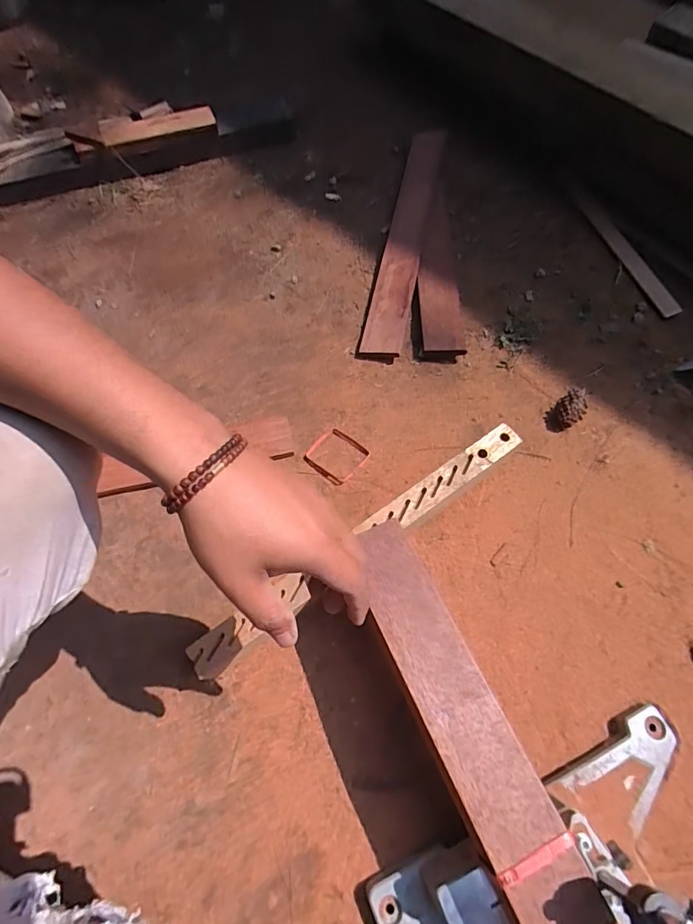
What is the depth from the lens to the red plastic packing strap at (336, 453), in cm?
64.5
